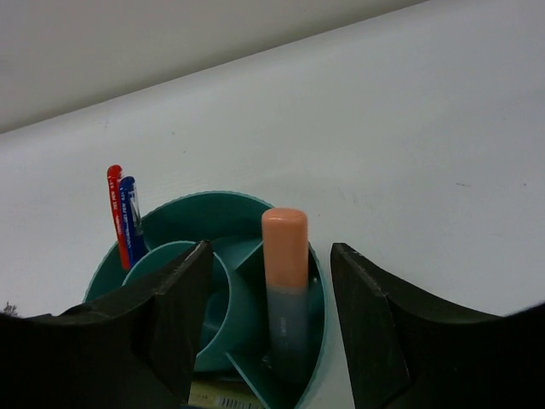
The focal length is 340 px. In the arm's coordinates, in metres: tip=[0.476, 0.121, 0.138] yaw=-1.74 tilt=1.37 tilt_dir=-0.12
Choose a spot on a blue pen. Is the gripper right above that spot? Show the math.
Blue pen: at (133, 233)
Where the gripper would land: (284, 273)
Gap right in the picture ~ -0.092 m
Gap up in the picture ~ 0.028 m
Picture right, in the arm's axes = (cos(yaw), sin(yaw)) = (cos(-1.74), sin(-1.74)) = (-0.168, -0.986)
Picture up, in the arm's axes = (-sin(yaw), cos(yaw)) = (0.986, -0.168)
Move = gap right * picture right + gap up * picture up = -0.092 * (-0.168, -0.986) + 0.028 * (0.986, -0.168) = (0.043, 0.086) m
New position = tip + move = (0.476, 0.121) + (0.043, 0.086) = (0.519, 0.207) m
Length of the move = sqrt(0.043**2 + 0.086**2) = 0.096 m
Lined up (within 0.02 m)? 0.096 >= 0.02, so no
